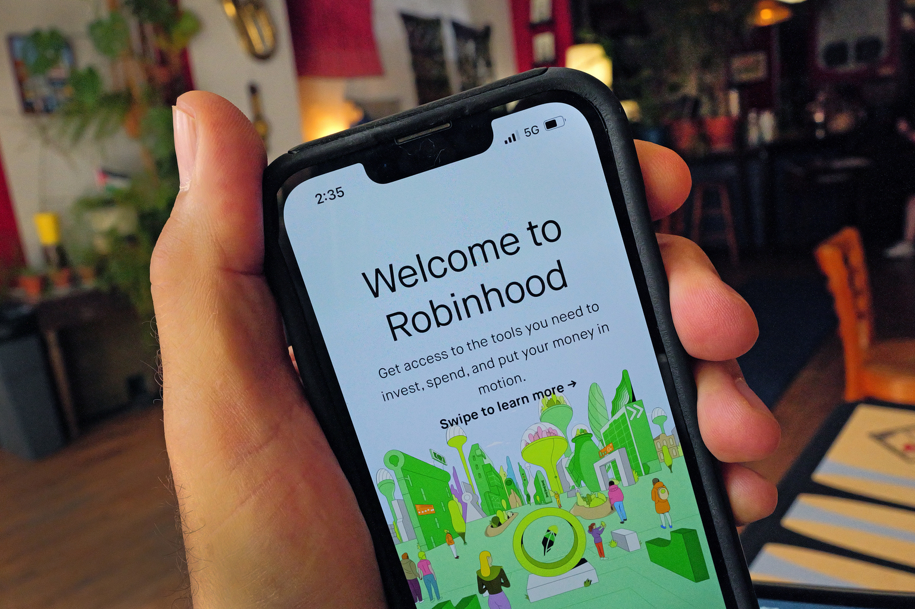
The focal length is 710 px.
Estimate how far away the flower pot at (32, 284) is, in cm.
400.0
